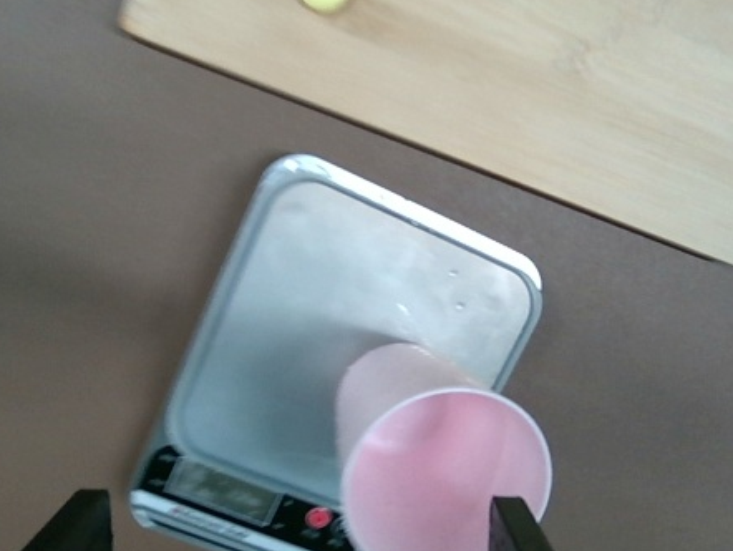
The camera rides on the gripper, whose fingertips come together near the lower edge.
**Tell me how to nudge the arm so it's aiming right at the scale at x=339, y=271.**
0.9 centimetres to the right, 5.8 centimetres up

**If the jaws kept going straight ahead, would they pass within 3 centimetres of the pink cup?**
no

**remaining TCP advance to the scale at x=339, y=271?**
13.1 centimetres

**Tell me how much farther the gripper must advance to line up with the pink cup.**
12.7 centimetres

